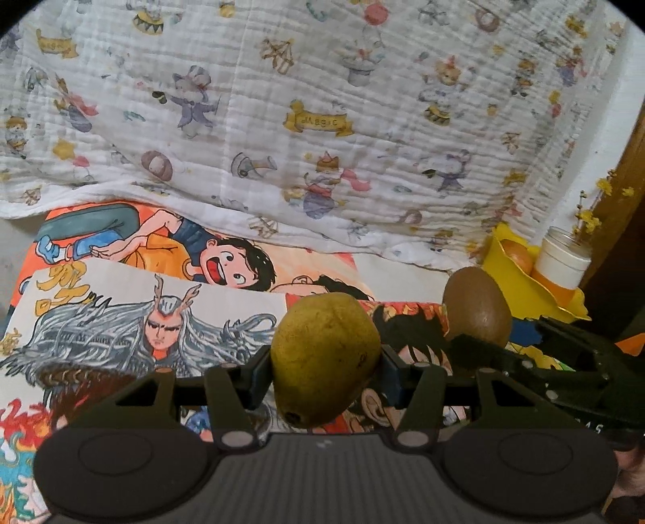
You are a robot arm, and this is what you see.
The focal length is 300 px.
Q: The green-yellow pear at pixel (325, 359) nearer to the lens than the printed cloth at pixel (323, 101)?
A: Yep
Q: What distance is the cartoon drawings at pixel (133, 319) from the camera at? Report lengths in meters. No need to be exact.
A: 0.20 m
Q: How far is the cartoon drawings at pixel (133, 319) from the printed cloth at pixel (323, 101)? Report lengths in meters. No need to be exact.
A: 0.26 m
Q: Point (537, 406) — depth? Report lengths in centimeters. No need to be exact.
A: 6 cm
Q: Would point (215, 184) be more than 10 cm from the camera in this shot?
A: Yep
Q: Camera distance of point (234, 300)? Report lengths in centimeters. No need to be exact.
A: 27 cm
